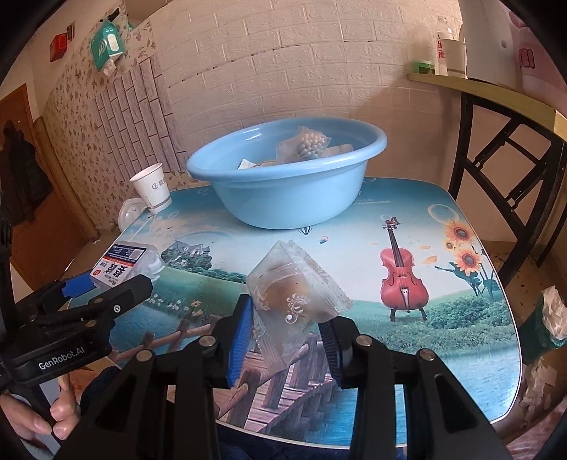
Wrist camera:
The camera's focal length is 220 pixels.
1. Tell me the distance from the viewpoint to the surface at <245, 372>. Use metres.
Maybe 0.139 m.
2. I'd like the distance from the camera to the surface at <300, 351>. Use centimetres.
I'd say 14.6 cm.
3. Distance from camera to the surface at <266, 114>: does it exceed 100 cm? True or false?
false
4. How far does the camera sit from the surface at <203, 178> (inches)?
Depth: 7.4 in.
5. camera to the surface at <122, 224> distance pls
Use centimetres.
85.5 cm, roughly.
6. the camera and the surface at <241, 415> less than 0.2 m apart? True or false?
true
